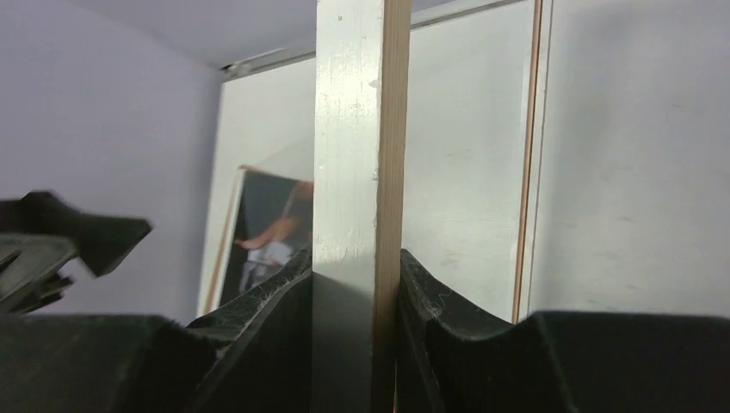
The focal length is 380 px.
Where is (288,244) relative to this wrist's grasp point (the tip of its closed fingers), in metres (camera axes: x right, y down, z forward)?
(-0.132, 0.054, 0.542)

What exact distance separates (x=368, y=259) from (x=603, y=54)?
48.4cm

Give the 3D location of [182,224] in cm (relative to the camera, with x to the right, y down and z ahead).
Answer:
(-40.7, 4.3, 84.1)

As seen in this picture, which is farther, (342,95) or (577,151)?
(577,151)

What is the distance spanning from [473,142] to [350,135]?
0.452 m

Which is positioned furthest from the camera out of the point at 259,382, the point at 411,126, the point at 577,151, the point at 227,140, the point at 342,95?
the point at 227,140

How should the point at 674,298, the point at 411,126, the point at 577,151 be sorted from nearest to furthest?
the point at 674,298 < the point at 577,151 < the point at 411,126

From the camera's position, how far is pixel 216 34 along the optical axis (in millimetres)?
751

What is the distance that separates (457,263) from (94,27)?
0.771 meters

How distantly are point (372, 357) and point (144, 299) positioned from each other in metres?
0.835

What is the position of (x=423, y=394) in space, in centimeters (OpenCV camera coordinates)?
(1.3, 4.0, 7.9)

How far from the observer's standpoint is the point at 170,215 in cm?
81.8

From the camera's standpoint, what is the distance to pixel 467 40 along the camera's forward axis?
0.540 m

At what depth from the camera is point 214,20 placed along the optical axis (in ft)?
2.269

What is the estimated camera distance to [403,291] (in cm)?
10.7

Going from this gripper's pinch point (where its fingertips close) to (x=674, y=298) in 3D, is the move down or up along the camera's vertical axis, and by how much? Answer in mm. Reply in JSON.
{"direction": "down", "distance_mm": 76}

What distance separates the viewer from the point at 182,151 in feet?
2.739

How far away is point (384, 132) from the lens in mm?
97

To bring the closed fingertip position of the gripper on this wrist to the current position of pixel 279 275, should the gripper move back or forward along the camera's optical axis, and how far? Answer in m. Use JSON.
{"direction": "back", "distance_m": 0.045}

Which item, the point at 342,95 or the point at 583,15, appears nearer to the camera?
the point at 342,95

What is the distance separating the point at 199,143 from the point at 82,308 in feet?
1.339

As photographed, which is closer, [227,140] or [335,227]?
[335,227]

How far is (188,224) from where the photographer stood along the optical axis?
853mm

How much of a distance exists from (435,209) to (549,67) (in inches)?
9.24

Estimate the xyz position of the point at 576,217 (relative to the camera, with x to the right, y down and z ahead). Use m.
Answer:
(0.251, 0.013, 0.434)

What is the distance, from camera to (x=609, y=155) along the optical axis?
0.422 meters

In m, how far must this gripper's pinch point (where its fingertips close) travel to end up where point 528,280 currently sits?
0.377
